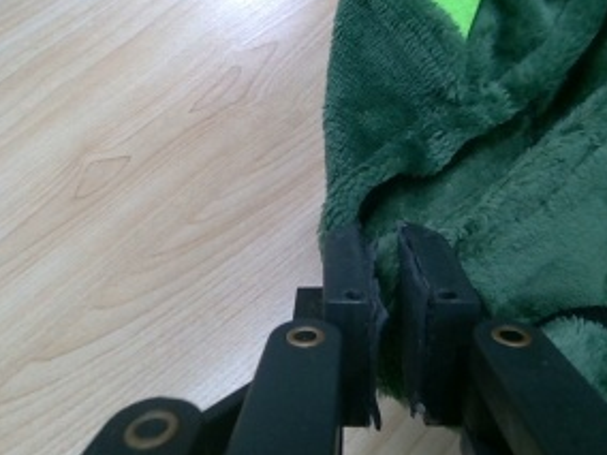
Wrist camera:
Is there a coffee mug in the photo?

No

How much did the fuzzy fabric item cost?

The photo can't tell

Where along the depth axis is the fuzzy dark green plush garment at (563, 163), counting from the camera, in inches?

~4 inches

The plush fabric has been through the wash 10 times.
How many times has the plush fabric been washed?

10 times

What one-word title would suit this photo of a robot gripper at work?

Grasping

